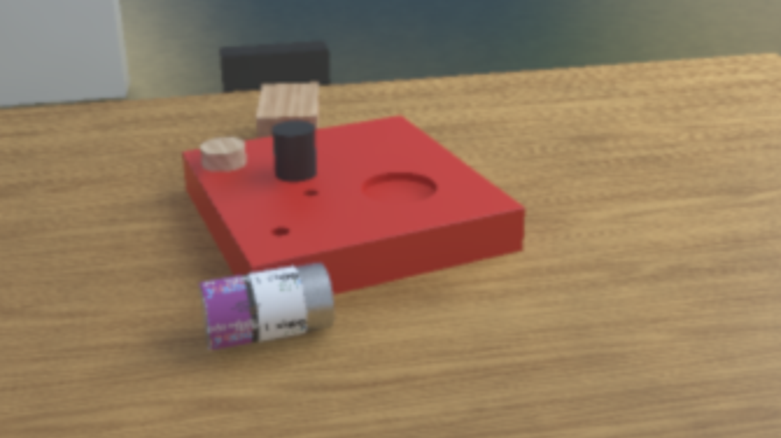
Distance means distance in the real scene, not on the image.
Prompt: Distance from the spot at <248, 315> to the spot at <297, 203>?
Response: 11.0cm

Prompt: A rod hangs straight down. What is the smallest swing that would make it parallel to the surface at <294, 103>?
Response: 90°

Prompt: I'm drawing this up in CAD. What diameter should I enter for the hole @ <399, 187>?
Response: 4.6cm

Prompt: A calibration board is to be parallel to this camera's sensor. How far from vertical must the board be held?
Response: 27°

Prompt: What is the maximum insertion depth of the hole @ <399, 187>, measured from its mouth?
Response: 0.6cm

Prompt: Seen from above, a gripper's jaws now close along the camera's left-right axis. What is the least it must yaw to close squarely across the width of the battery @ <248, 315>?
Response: 72°

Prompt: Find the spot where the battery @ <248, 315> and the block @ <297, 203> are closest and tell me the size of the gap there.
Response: 0.4cm

